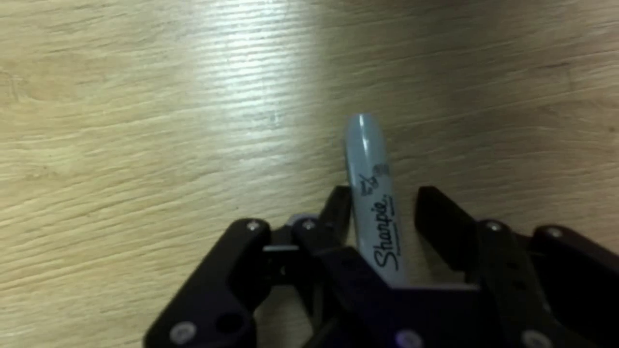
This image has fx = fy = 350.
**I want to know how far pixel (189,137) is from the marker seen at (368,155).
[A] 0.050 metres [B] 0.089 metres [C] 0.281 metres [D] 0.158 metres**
B

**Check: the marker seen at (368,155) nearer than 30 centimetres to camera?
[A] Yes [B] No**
A

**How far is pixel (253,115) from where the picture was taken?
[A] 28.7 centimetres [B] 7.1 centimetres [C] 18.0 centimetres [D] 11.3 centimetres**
C

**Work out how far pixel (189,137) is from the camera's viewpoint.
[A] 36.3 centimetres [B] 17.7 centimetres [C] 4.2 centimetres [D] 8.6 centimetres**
B

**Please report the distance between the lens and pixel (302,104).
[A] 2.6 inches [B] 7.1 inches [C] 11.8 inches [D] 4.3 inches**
B

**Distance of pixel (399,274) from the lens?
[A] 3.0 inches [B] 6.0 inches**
B

